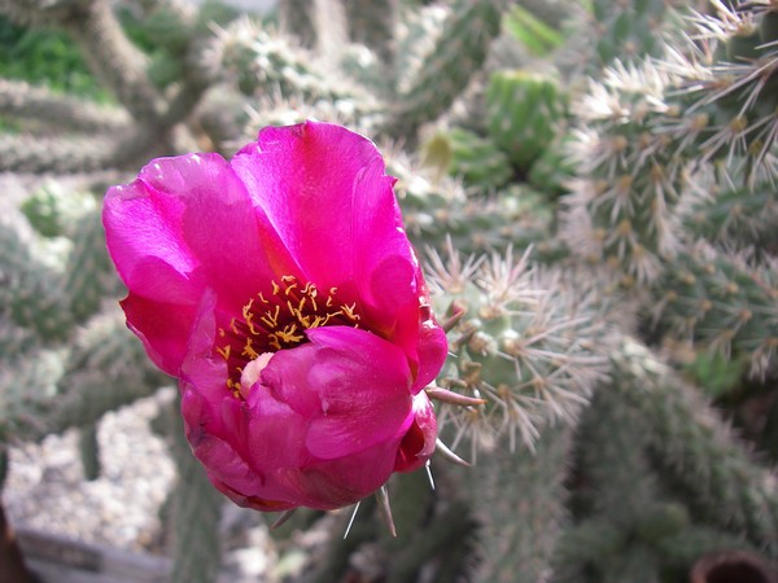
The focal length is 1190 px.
Which one is closer up, the magenta petal seen at x=218, y=223 or the green cactus segment seen at x=624, y=178? Tell me briefly.
Answer:
The nearer one is the magenta petal.
Wider than 10 centimetres? I mean the pink flower. Write 1 for yes and 0 for no.
Answer:
0
What's the camera's distance to the flower petal seen at x=186, y=248? In centimeters, please. Tell me briefly.
Answer:
About 19.4 centimetres from the camera.
